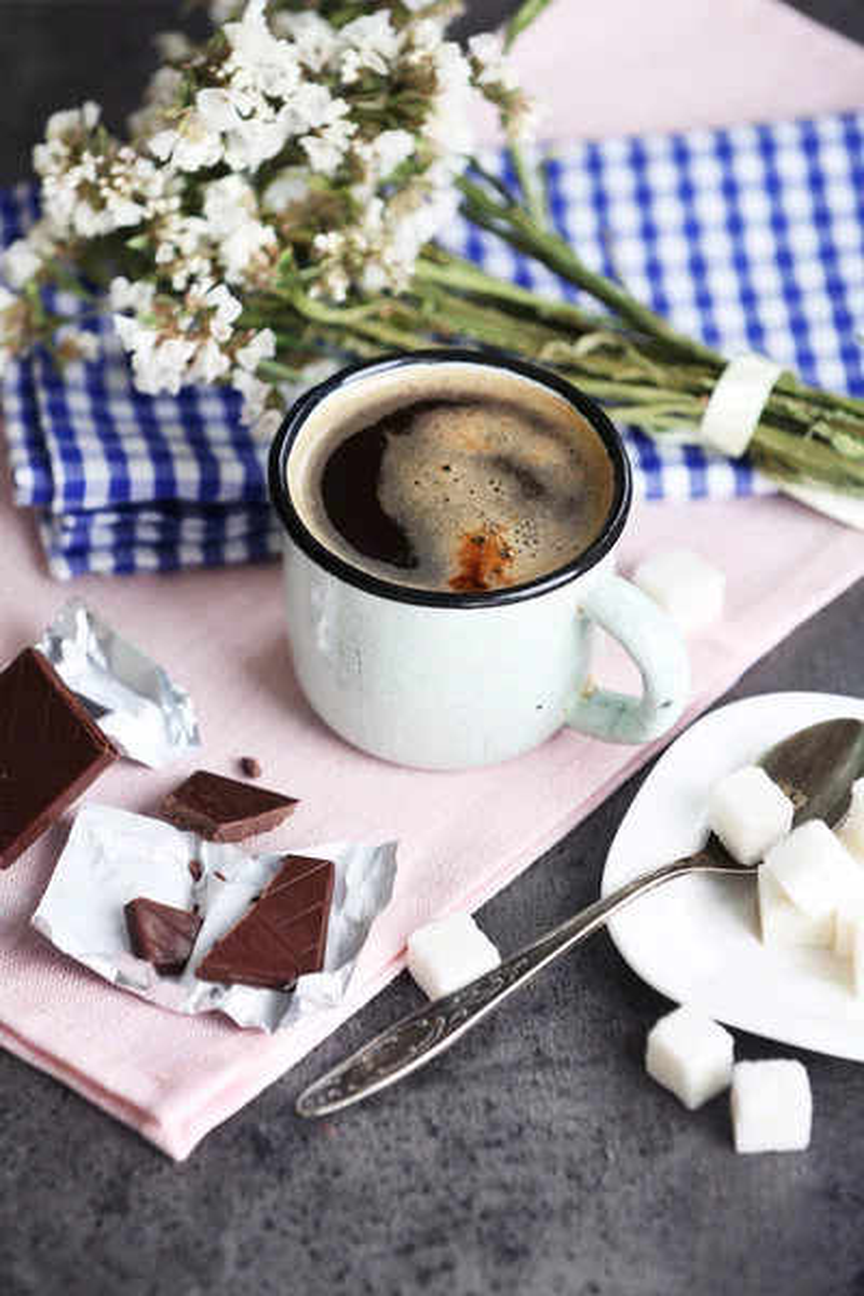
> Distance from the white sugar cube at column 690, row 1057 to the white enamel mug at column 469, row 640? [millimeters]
99
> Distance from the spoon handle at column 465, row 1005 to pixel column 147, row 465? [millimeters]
172
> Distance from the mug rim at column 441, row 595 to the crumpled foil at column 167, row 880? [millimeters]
83
